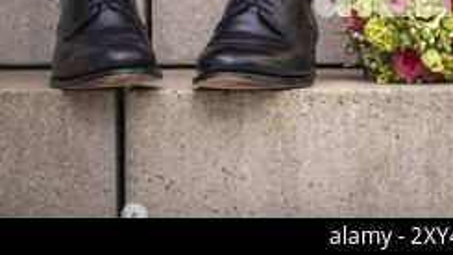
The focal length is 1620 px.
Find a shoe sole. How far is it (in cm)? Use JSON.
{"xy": [250, 82], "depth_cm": 173.4}
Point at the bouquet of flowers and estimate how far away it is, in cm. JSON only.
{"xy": [424, 13], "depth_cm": 183.9}
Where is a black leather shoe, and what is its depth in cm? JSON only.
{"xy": [100, 30], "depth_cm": 175.2}
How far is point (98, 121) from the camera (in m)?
1.794
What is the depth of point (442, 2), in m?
1.858
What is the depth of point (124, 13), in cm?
178.5
